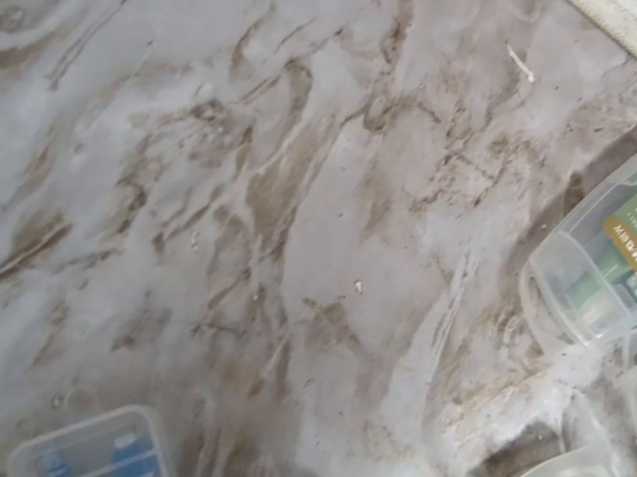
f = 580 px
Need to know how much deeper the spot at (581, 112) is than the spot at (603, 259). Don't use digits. three centimetres
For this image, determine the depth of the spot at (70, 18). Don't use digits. twenty-three centimetres
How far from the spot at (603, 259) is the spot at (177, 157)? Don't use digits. sixteen centimetres
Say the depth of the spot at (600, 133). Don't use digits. twenty-three centimetres
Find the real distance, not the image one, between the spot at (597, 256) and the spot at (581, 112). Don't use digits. six centimetres
